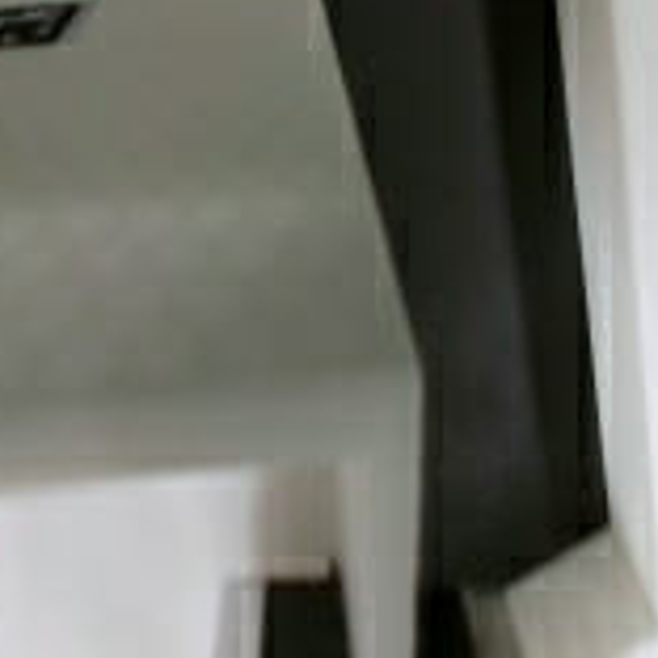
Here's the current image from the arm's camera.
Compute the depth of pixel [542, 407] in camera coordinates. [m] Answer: 0.207
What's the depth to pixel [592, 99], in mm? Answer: 167
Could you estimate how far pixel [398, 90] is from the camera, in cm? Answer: 17.6
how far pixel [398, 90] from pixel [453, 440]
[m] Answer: 0.065
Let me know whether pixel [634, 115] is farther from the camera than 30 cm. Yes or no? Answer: no
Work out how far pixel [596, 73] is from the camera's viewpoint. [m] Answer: 0.161
